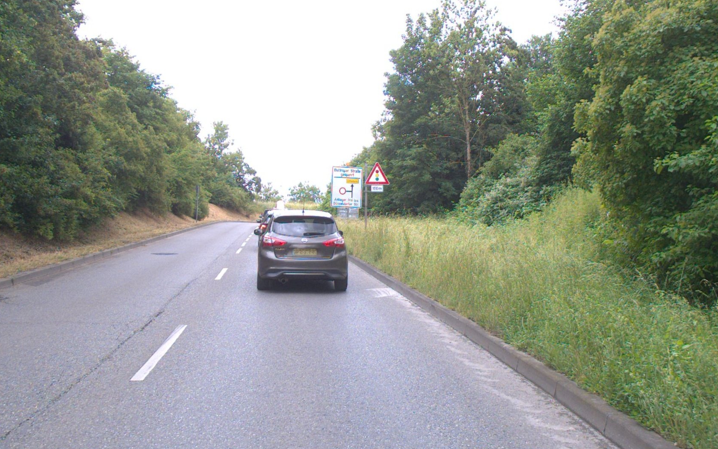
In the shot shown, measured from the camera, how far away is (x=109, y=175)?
23.6 m

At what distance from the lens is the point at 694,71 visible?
7.75 meters

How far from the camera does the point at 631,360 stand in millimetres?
5309

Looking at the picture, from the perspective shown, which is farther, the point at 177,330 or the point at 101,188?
the point at 101,188

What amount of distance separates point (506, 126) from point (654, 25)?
35082 millimetres

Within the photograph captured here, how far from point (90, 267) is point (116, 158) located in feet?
29.3

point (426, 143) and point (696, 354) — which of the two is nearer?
point (696, 354)

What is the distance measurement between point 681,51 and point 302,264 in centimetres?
734

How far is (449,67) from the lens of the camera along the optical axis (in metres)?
39.1

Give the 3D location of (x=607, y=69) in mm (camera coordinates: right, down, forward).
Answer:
(3078, -1828, 8500)

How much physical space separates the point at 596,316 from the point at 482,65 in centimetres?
4130

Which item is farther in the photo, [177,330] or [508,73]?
[508,73]

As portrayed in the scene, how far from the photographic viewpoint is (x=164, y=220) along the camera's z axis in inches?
1686

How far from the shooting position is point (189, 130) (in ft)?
165

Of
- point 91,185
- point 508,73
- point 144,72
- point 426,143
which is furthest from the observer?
point 508,73

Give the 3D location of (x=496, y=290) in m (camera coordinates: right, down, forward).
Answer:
(1.72, 0.79, 8.68)

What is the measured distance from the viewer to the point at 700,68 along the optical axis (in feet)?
25.2

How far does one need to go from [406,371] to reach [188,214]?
163 feet

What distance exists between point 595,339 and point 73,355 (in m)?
5.29

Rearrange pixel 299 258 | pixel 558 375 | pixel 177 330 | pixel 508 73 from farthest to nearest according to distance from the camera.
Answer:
pixel 508 73
pixel 299 258
pixel 177 330
pixel 558 375

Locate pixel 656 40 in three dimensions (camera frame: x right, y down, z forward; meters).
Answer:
(3.37, -1.98, 7.76)

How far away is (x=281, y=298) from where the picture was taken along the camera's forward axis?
12.2m

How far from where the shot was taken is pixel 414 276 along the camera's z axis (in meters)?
13.3
